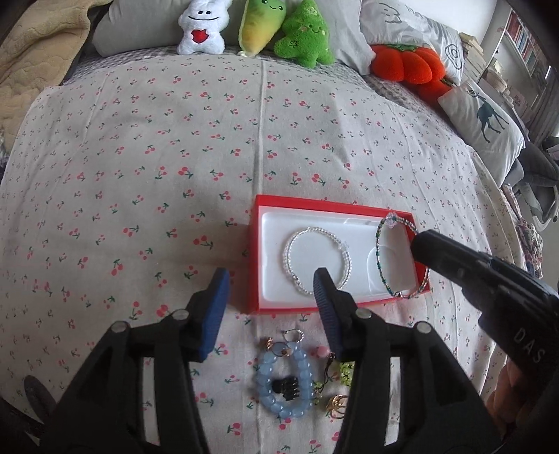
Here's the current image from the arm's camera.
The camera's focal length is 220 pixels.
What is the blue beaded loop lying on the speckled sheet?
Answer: A bracelet
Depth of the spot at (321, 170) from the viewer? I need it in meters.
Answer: about 0.259 meters
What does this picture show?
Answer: A black gripper holds a beaded bracelet over a red-edged white box on a patterned bedsheet, with more jewellery lying in front and plush toys and pillows behind.
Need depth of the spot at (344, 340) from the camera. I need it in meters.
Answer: about 0.066 meters
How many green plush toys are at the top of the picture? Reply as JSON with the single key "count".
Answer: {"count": 2}
